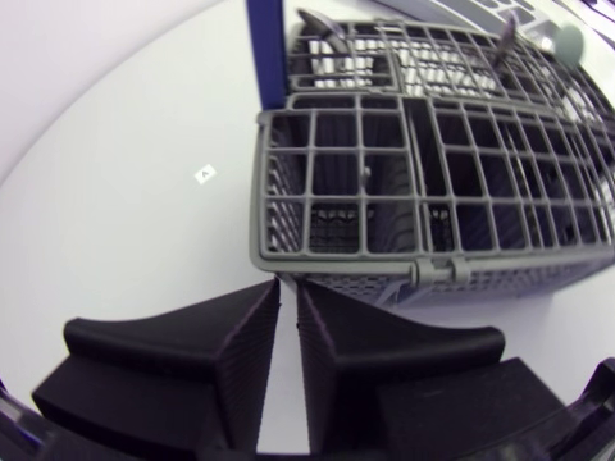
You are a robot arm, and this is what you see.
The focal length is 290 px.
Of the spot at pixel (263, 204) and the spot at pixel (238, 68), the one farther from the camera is the spot at pixel (238, 68).
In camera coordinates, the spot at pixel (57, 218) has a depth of 259 mm.
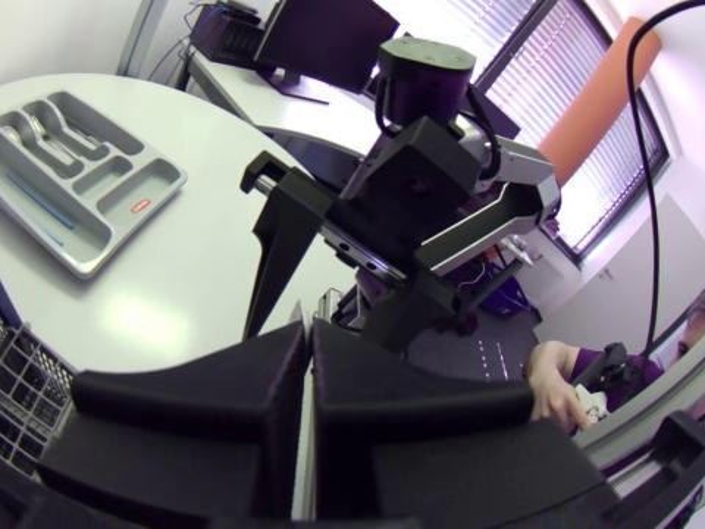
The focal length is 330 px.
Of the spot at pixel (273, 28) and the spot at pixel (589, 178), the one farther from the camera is the spot at pixel (589, 178).
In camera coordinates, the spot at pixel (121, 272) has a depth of 357 mm.
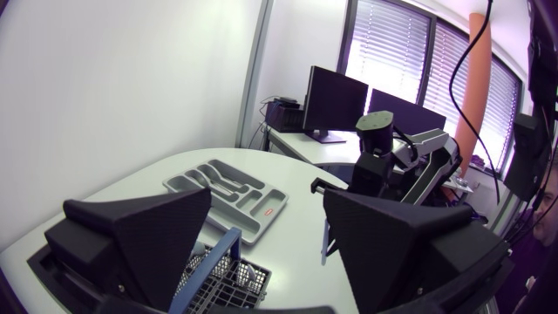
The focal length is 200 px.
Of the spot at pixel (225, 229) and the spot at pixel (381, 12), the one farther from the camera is the spot at pixel (381, 12).
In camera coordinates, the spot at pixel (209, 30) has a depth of 867 mm.
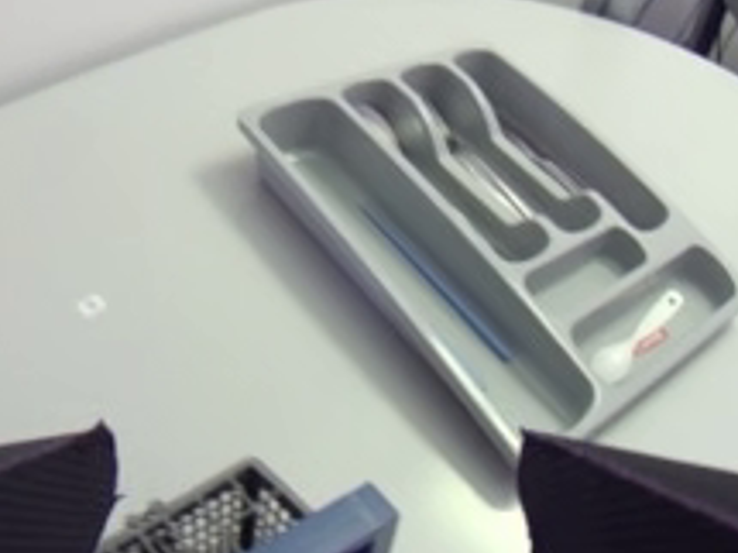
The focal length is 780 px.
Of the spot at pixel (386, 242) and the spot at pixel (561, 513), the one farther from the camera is the spot at pixel (386, 242).
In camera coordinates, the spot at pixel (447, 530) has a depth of 460 mm.
